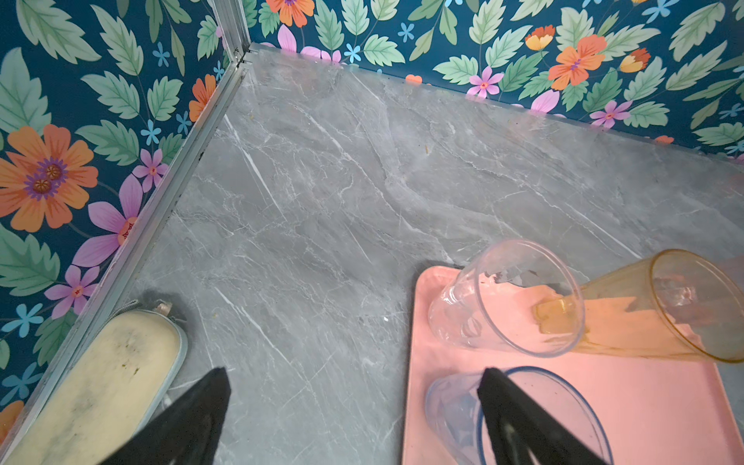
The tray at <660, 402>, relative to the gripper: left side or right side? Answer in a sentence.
To grasp the tray at <660, 402>, the jaws have to slide right.
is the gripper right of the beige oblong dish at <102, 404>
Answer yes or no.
yes
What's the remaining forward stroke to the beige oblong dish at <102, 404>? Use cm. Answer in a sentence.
Ignoring sideways offset, the beige oblong dish at <102, 404> is ahead of the fingertips along the gripper's pointing direction by 7.1 cm.
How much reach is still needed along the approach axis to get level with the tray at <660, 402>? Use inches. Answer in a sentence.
Measured along the approach axis, the fingertips are short of the tray at <660, 402> by 4.9 in.
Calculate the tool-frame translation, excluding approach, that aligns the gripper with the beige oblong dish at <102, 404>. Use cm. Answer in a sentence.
Aligning the claw with the beige oblong dish at <102, 404> in gripper coordinates takes 21.5 cm to the left and 12.9 cm down.
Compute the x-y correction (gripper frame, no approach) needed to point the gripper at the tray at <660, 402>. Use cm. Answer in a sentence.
The sideways and vertical offset from the gripper's axis to the tray at <660, 402> is 35.2 cm to the right and 21.4 cm down.
